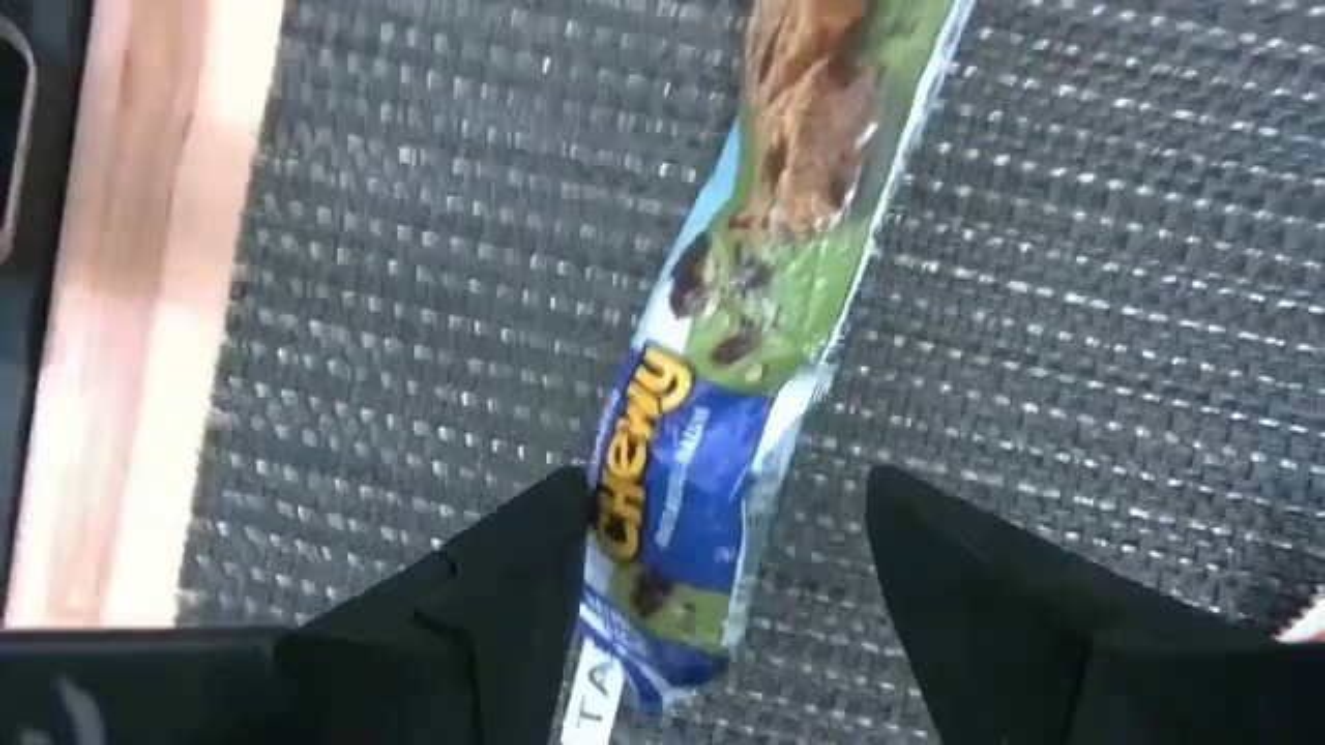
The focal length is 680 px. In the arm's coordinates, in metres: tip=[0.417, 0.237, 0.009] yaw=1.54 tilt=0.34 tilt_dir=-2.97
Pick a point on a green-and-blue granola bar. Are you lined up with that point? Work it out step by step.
Green-and-blue granola bar: pixel (715, 416)
Spot straight below the gripper: (732, 491)
Gap right in the picture ≈ -0.003 m
Gap up in the picture ≈ 0.013 m
Picture right, in the arm's axes = (cos(yaw), sin(yaw)) = (cos(1.54), sin(1.54)) = (0.031, 1.000)
Picture up, in the arm's axes = (-sin(yaw), cos(yaw)) = (-1.000, 0.031)
Move = gap right · picture right + gap up · picture up = -0.003 · (0.031, 1.000) + 0.013 · (-1.000, 0.031) = (-0.013, -0.003) m
Goal = tip + move = (0.417, 0.237) + (-0.013, -0.003) = (0.404, 0.234) m
Length of the move = √((-0.013)² + (-0.003)²) = 0.013 m
Lined up (within 0.02 m)? 0.013 < 0.02, so yes
